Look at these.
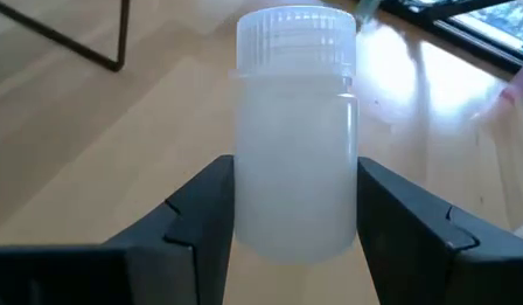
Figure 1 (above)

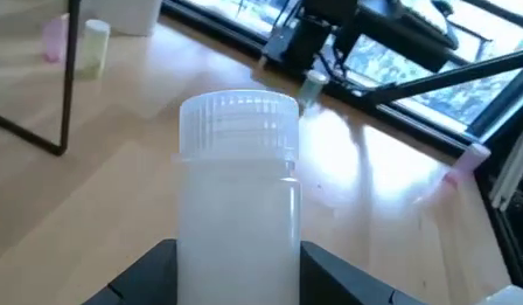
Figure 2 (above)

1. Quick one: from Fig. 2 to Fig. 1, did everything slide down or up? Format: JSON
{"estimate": "up"}
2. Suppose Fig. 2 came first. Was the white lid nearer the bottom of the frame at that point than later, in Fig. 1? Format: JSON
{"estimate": "yes"}
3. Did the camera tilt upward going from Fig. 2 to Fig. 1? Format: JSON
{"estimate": "no"}
